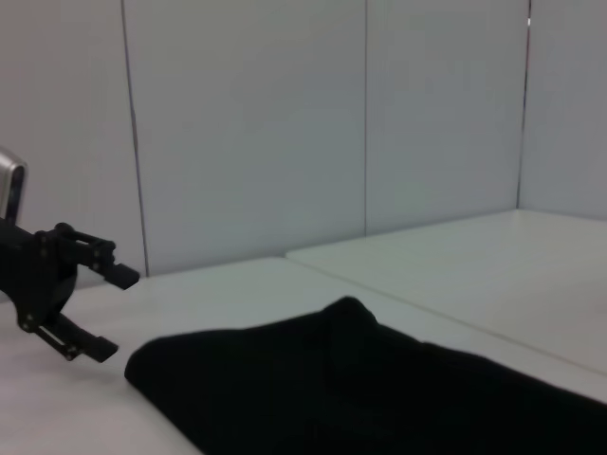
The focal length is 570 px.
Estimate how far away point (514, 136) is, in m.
1.175
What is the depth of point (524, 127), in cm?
117.2
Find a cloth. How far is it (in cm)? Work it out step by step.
Pixel: (329, 381)
Edge pixels: (125, 376), (524, 376)
Span in pixels = 524 - 125 = 399 px
Actual span: about 31.9 cm
Depth = focal length * actual span / span in pixels = 570 * 31.9 / 399 = 45.6 cm
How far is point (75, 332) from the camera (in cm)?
47.4
